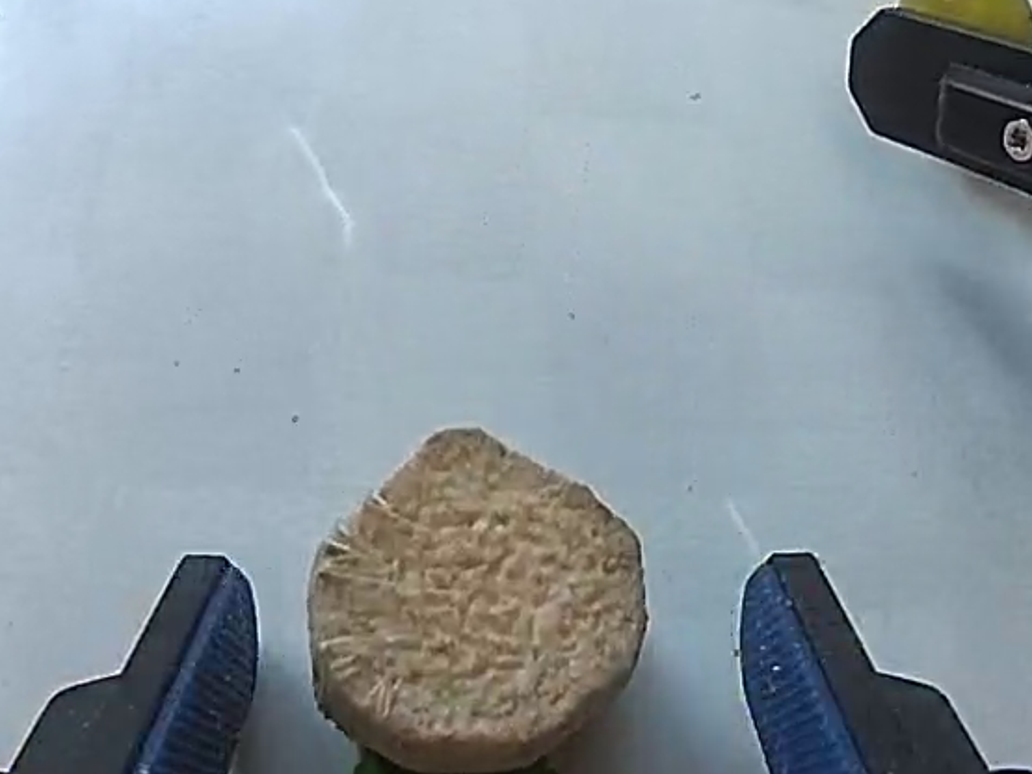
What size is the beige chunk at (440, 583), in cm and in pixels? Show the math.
Real size ≈ 3.0 cm
Edges: (361, 506), (584, 725)
Size in the image = √((584 − 361)² + (725 − 506)²) = 313 px
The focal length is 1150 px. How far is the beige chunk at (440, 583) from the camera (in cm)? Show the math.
Distance from the camera = focal length × real size ÷ size in the image = 1150 × 3.0 ÷ 313 = 11.0 cm
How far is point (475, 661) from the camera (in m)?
0.103
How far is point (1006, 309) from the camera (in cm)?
17.0
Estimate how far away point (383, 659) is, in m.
0.101
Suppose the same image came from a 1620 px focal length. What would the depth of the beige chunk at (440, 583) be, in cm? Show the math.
Distance from the camera = focal length × real size ÷ size in the image = 1620 × 3.0 ÷ 313 = 15.5 cm
